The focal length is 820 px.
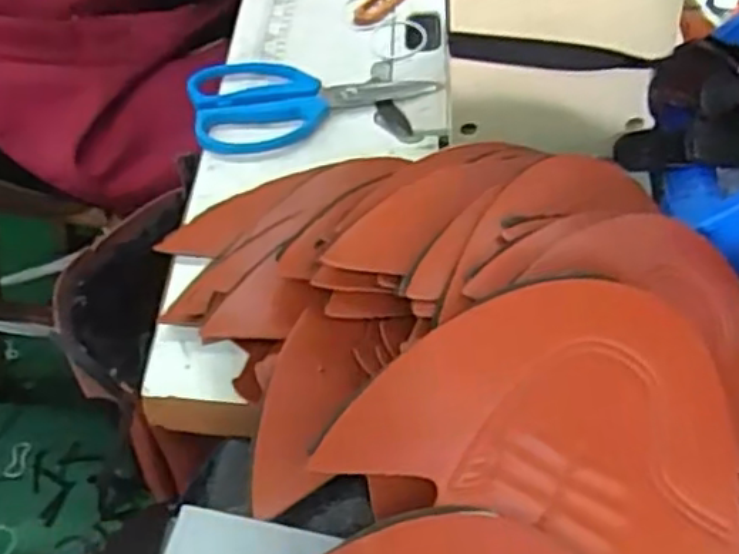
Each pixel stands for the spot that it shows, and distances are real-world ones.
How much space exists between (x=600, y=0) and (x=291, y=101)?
22.9cm

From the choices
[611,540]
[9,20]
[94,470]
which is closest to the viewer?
[611,540]

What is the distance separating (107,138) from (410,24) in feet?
0.993

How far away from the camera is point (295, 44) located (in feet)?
2.201

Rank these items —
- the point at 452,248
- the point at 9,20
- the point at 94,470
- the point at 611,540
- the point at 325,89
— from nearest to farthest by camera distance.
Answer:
the point at 611,540 → the point at 452,248 → the point at 325,89 → the point at 9,20 → the point at 94,470

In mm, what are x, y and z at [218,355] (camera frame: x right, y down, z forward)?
(-87, 45, 469)

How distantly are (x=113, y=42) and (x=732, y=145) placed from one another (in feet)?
1.867

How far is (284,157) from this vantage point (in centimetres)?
57.9

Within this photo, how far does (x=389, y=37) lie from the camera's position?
68.4 cm

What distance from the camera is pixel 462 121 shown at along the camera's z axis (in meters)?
0.544

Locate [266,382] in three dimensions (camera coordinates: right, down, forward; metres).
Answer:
(-0.053, 0.054, 0.419)

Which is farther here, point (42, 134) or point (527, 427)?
point (42, 134)

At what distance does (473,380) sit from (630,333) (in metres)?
0.080

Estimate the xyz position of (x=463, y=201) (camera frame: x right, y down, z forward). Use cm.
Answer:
(4.8, -3.9, 42.9)

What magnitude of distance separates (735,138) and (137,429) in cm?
42.7

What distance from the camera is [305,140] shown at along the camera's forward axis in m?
0.589

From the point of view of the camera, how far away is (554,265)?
40.3 centimetres

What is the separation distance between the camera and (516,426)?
0.368 m

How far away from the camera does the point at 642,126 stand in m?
0.541

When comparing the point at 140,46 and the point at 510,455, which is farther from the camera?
the point at 140,46

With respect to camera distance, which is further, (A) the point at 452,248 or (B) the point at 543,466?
(A) the point at 452,248

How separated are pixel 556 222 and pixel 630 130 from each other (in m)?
0.154

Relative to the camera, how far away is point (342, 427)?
36.5 centimetres
